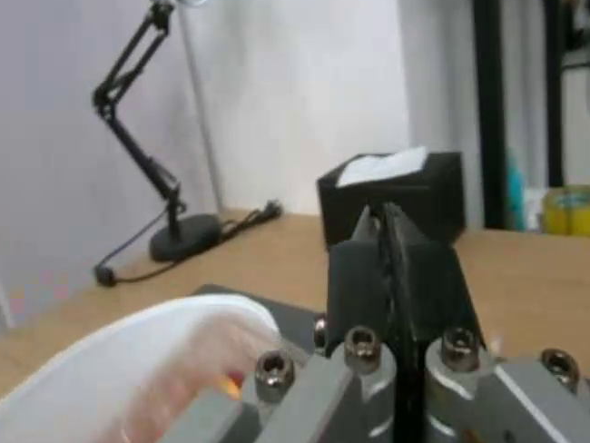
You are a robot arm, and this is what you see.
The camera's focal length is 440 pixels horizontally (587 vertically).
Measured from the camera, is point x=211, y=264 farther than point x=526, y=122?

no

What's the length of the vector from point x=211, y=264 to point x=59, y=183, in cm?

53.7 cm

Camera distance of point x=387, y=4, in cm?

68.7 cm

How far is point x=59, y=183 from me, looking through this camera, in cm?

113.9 cm

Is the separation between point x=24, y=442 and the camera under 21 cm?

no

